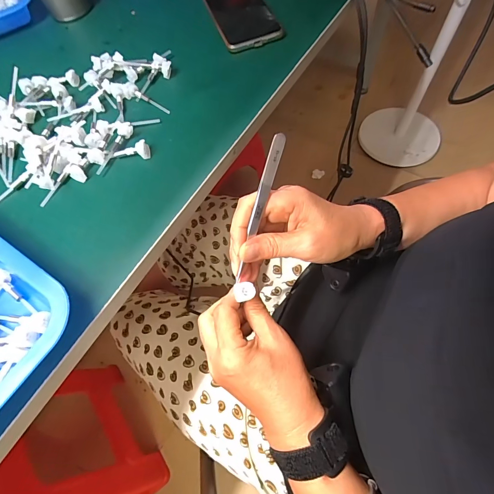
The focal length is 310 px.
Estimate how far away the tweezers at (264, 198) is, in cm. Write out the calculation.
Opposite edges: (282, 133), (236, 282)
Actual span parallel to the image plane: about 12.8 cm
Apparent span = sqrt((282 - 236)^2 + (282 - 133)^2) = 156 px
Depth = focal length * actual span / apparent span = 310 * 12.8 / 156 = 25.4 cm
